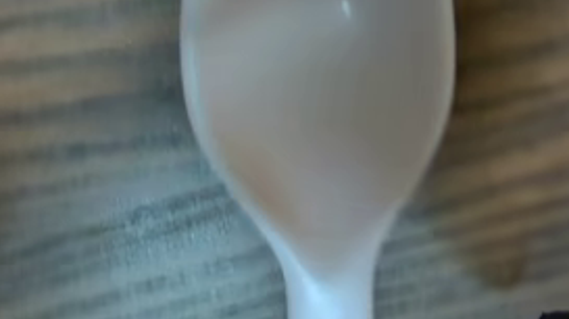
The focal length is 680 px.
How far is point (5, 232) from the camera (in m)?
0.102
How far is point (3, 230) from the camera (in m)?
0.102
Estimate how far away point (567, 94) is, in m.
0.091
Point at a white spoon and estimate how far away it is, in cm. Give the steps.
Pixel: (319, 26)
Edge pixels: (201, 145), (436, 145)
Apparent span = 436 - 201 = 235 px
True span: about 3.0 cm
Distance from the camera = focal length * true span / apparent span = 680 * 3.0 / 235 = 8.7 cm
